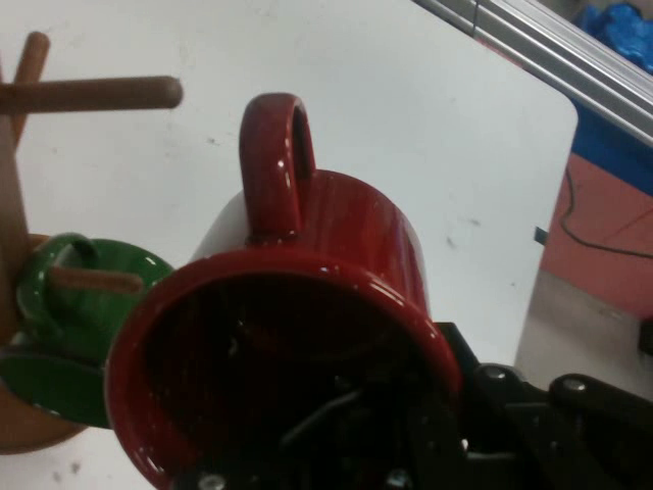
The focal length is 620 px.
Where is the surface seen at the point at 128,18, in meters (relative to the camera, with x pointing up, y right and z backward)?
(0.201, -0.177, -0.555)

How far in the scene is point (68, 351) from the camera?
295mm

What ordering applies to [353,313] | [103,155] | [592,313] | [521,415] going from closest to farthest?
[521,415] < [353,313] < [103,155] < [592,313]

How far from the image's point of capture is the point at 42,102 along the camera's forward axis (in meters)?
0.181

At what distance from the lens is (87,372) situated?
0.998ft

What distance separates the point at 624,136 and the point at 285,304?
91.6 cm

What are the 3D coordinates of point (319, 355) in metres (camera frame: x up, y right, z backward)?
(-0.037, -0.002, -0.205)

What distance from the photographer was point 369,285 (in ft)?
0.408

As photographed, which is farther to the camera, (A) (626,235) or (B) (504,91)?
(A) (626,235)

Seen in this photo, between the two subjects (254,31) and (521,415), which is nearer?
(521,415)

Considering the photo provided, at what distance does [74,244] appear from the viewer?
0.316 m

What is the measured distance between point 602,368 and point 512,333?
899mm

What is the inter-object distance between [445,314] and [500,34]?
0.485 meters

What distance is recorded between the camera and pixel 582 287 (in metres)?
1.360

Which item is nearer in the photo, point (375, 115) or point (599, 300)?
point (375, 115)

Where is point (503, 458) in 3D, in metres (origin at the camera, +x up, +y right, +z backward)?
(-0.037, 0.031, -0.108)

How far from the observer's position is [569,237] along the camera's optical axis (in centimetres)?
122.3

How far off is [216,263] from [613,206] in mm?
1120

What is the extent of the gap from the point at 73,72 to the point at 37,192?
0.116 m

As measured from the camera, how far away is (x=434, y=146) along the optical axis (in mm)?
614

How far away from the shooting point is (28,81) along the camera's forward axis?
0.244 m

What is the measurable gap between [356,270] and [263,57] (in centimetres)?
50.5

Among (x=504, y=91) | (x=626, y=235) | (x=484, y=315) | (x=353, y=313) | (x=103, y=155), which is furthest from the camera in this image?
(x=626, y=235)
